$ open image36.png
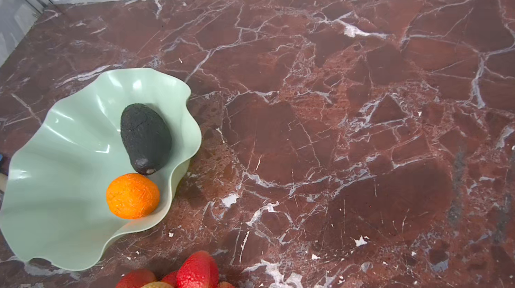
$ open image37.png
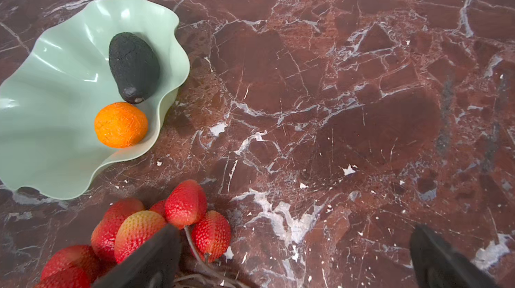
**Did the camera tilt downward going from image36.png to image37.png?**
yes

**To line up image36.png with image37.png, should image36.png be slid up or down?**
up

